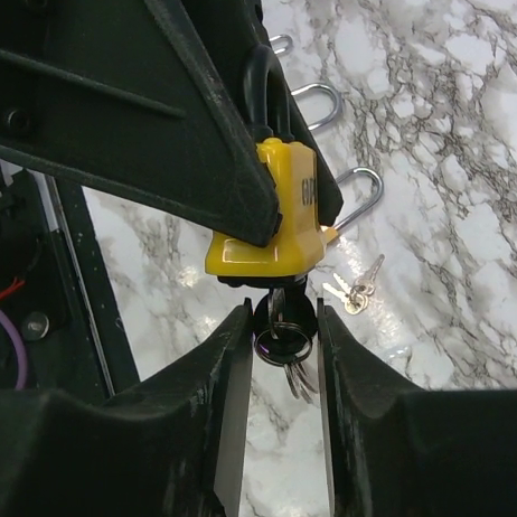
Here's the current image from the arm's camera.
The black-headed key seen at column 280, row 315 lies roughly 0.01 metres from the fingertips.
